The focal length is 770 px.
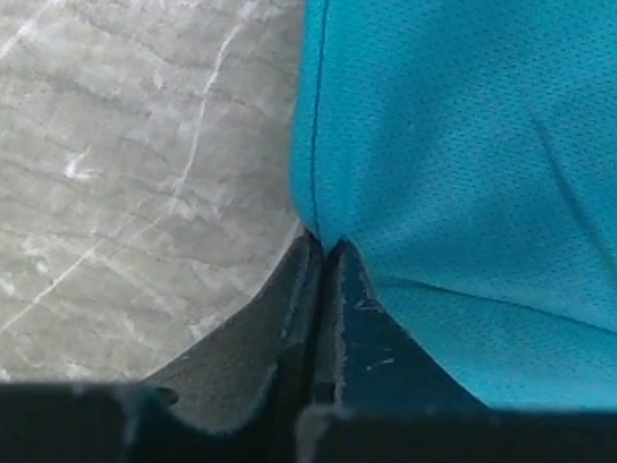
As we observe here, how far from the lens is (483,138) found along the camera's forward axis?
13.4 centimetres

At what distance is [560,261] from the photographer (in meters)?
0.149

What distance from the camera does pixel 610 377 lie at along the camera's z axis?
0.163 m

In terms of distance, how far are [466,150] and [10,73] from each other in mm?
80

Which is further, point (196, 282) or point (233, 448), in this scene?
point (196, 282)

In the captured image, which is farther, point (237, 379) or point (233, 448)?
point (237, 379)

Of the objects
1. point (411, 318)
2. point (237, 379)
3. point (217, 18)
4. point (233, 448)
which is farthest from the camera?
point (411, 318)

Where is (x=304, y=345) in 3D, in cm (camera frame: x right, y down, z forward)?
(0.0, 1.4, 9.5)

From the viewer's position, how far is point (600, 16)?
0.393 ft

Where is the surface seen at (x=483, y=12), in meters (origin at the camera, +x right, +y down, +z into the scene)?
(0.028, -0.035, 0.121)

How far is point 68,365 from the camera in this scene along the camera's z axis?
176 mm

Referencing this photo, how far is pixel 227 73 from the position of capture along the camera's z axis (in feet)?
0.430

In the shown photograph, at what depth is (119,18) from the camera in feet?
0.413

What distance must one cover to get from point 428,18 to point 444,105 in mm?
16

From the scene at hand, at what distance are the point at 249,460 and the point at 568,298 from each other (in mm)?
118

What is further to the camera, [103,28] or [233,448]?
[103,28]

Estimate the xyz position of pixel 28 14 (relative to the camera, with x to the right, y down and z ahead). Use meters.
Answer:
(-0.046, -0.036, 0.126)

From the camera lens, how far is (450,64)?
0.127 meters

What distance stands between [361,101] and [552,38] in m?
0.034

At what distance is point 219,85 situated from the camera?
132 millimetres

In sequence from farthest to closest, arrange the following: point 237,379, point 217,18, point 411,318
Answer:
point 411,318
point 217,18
point 237,379

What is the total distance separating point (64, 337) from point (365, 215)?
0.238ft

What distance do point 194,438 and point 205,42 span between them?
95mm
